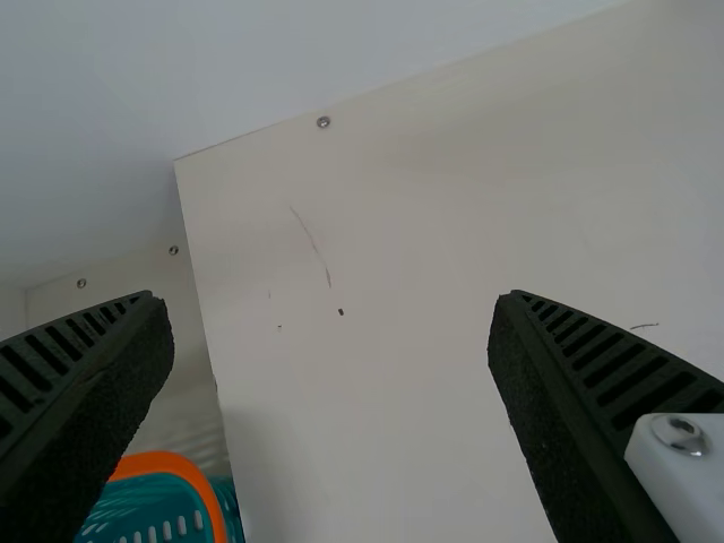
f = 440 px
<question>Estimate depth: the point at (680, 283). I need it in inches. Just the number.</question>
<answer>14.8</answer>
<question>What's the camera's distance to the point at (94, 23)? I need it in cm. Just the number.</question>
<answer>32.4</answer>
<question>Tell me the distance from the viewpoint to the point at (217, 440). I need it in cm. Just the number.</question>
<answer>52.0</answer>
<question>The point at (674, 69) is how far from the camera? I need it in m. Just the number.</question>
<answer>0.445</answer>
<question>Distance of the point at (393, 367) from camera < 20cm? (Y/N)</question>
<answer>N</answer>
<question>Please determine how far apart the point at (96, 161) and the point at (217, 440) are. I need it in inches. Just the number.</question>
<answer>13.3</answer>
